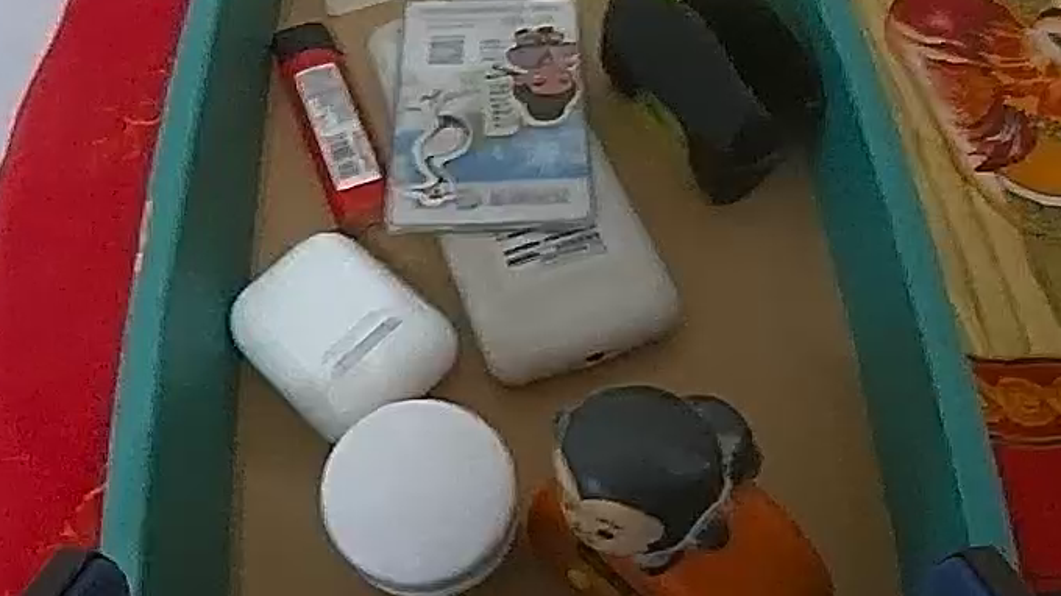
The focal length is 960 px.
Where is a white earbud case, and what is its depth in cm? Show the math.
Position in the image: (337, 329)
Endpoints: (280, 395), (402, 278)
Apparent size = √((402 − 280)² + (395 − 278)²) = 169 px
Physical size ≈ 4.4 cm
Distance from the camera = focal length × physical size / apparent size = 960 × 4.4 / 169 = 25.0 cm
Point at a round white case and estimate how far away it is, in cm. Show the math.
Position in the image: (417, 503)
Endpoints: (351, 428), (494, 570)
Apparent size = √((494 − 351)² + (570 − 428)²) = 202 px
Physical size ≈ 4.3 cm
Distance from the camera = focal length × physical size / apparent size = 960 × 4.3 / 202 = 20.4 cm
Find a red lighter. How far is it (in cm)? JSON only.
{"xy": [333, 127], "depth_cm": 28.8}
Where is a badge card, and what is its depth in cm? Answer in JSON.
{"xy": [490, 117], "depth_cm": 27.9}
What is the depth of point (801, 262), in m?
0.277
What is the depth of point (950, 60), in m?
0.325
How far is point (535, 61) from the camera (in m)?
0.290
